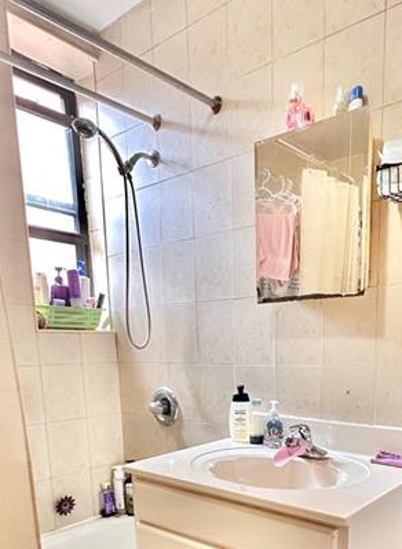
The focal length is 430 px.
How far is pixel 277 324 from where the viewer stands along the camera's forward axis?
1.52m

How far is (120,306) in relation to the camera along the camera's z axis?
213 centimetres

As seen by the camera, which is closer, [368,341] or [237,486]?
[237,486]

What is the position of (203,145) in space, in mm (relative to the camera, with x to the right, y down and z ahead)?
(18, -470, 1816)

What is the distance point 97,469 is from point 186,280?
1024mm

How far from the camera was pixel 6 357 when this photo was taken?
1.25 m

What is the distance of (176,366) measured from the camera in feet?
6.05

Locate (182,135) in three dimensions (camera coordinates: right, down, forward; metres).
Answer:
(-0.06, -0.52, 1.89)

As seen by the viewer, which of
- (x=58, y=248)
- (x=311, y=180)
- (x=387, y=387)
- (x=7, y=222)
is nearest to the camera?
(x=387, y=387)

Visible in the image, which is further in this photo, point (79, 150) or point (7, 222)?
point (79, 150)

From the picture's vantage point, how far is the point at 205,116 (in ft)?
5.96

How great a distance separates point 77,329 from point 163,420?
58 centimetres

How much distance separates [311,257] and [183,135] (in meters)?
0.78

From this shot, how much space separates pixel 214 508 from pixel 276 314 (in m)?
0.72

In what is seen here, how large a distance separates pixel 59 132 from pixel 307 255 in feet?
4.84

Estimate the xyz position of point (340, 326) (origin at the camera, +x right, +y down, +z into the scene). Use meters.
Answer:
(0.46, 0.18, 1.37)

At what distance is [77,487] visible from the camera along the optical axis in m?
1.89

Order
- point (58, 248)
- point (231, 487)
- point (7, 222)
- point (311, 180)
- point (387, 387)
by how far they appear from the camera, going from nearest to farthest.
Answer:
point (231, 487)
point (387, 387)
point (311, 180)
point (7, 222)
point (58, 248)

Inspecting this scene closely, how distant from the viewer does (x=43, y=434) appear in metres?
1.83

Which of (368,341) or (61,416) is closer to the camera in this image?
(368,341)

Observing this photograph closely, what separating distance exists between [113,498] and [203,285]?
3.75ft

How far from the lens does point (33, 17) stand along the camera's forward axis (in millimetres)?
2010

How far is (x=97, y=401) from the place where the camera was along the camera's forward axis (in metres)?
2.02
